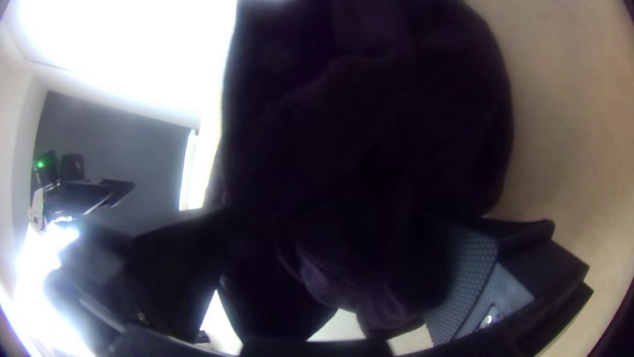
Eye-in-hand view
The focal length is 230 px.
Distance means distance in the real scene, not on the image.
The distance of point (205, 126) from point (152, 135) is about 111cm.
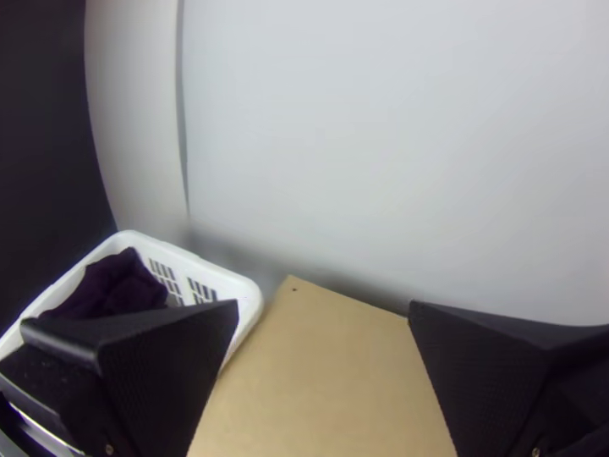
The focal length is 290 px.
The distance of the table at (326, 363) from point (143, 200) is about 78cm.
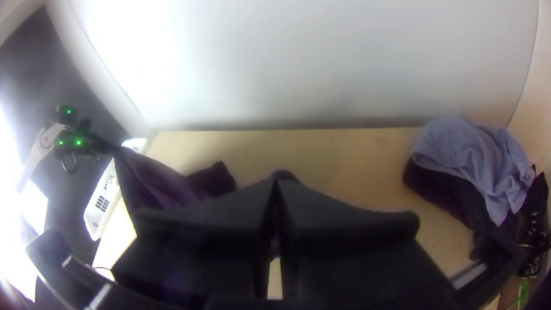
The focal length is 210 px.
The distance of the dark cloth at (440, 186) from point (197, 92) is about 82cm.
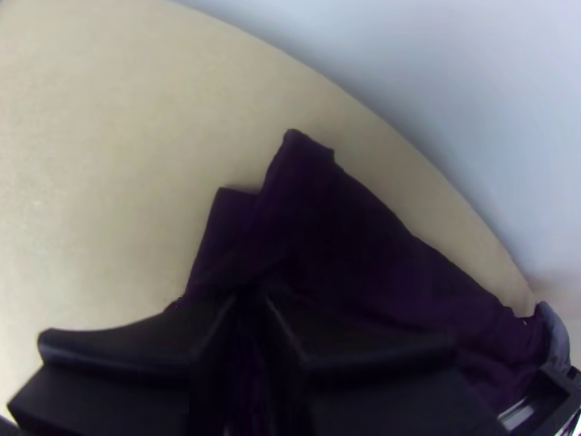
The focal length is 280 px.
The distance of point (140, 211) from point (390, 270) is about 14cm.
